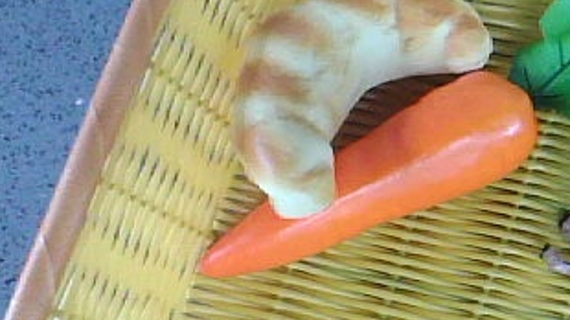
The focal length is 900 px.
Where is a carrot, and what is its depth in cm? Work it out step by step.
Position in the image: (471, 129)
Opposite edges: (201, 267), (530, 102)
Span in the image = √((530 - 201)² + (267 - 102)²) = 368 px
Physical span ≈ 14.1 cm
Distance from the camera = focal length × physical span / span in the image = 900 × 14.1 / 368 = 34.5 cm
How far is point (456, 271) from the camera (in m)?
0.361
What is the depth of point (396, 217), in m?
0.350
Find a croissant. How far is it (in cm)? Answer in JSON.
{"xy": [357, 35], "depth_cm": 33.9}
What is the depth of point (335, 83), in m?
0.334
